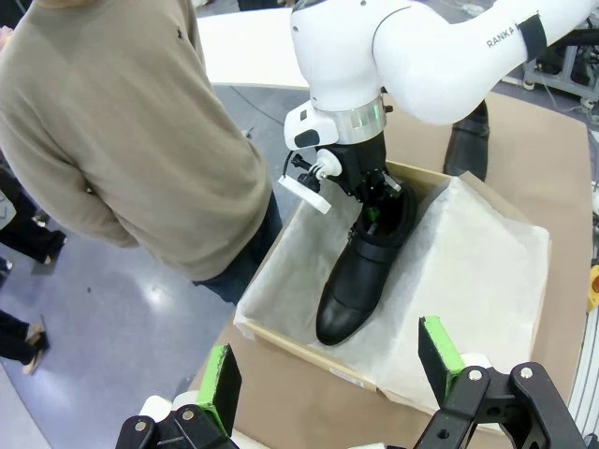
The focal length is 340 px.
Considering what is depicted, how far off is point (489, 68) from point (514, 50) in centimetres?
3.6

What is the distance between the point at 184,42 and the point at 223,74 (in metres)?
0.612

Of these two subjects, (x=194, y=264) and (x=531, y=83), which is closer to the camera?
(x=194, y=264)

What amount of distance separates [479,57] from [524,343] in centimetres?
40.8

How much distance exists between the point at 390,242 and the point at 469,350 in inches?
7.56

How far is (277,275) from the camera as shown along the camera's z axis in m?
0.485

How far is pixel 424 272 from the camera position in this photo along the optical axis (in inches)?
16.77

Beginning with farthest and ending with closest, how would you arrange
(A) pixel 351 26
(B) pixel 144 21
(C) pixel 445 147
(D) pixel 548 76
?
(D) pixel 548 76 > (C) pixel 445 147 > (B) pixel 144 21 > (A) pixel 351 26

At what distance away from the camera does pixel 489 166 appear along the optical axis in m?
0.624

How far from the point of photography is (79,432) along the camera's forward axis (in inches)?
57.32

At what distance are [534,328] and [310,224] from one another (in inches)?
15.66

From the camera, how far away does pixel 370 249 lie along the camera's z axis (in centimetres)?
46.5

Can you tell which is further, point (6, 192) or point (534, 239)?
point (6, 192)

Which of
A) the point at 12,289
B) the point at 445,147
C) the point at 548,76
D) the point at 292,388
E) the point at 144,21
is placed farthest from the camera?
the point at 12,289

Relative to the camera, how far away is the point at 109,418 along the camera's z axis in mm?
1475

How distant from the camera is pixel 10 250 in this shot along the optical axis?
255.8cm

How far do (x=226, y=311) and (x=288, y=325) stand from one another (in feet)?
3.952

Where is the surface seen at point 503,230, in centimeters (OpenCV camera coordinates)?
(32.7, 0.1, 48.1)

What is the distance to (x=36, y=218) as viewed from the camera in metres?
2.464

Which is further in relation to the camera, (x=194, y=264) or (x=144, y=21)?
(x=194, y=264)

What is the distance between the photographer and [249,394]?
1.671ft

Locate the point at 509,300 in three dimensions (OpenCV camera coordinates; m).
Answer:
(0.330, 0.111, 0.456)

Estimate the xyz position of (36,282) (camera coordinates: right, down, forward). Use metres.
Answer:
(-2.177, 0.438, 2.190)
